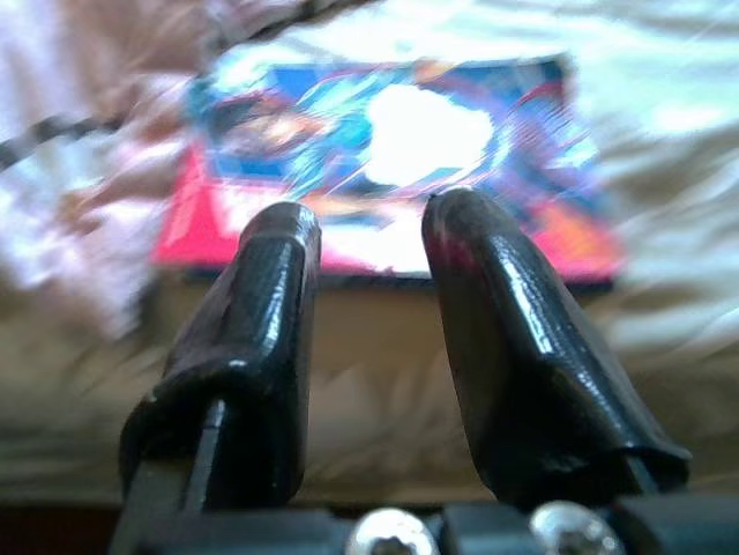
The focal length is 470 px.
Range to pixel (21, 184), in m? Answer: 0.214
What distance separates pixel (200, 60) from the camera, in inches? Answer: 9.5
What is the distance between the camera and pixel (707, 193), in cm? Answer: 21.0
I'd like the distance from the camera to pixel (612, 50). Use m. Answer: 0.266
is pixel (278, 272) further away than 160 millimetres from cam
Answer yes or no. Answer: no
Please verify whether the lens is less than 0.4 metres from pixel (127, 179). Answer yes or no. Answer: yes
